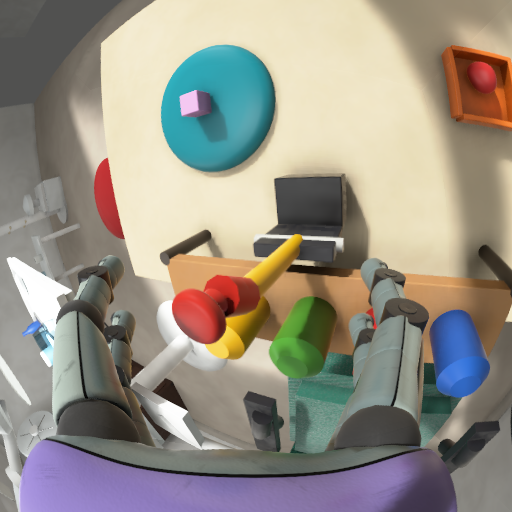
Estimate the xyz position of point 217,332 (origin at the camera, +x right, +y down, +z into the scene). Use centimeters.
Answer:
(-1.9, 3.7, 11.4)

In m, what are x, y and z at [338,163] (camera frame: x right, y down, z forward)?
(0.119, -0.134, 0.324)

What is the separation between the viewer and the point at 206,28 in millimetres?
302

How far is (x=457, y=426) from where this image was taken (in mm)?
1262

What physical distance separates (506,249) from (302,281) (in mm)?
342

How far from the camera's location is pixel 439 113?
228 mm

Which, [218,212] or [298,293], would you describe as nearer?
[298,293]

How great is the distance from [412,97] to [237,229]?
0.362m

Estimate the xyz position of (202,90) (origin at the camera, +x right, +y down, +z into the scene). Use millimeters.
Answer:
(-89, -275, 337)

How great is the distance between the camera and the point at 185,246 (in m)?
0.409

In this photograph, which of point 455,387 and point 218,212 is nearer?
point 455,387

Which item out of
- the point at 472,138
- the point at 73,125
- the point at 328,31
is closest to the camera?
the point at 472,138

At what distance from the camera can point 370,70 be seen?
0.806ft

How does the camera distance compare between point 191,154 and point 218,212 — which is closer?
point 191,154

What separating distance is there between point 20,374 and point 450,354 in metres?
4.838

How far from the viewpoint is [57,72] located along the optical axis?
5.576 feet

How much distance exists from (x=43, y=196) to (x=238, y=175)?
3144 mm

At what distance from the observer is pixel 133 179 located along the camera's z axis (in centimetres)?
51.4

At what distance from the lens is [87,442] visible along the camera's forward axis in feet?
0.083

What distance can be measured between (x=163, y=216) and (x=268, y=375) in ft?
5.877

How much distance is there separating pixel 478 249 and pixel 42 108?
4.363 meters

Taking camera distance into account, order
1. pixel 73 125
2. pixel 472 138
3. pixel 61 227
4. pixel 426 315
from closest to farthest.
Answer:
pixel 426 315, pixel 472 138, pixel 73 125, pixel 61 227

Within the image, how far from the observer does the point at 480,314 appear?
19.7 centimetres
